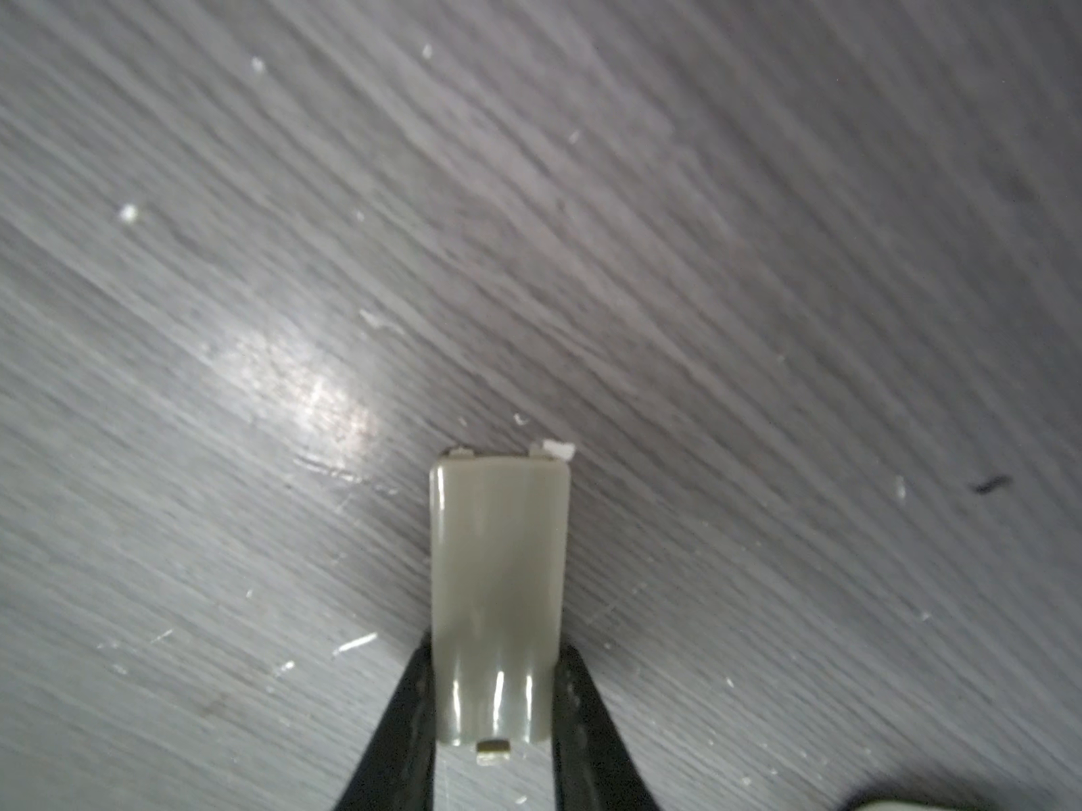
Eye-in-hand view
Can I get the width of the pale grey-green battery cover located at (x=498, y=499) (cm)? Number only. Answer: 2.3
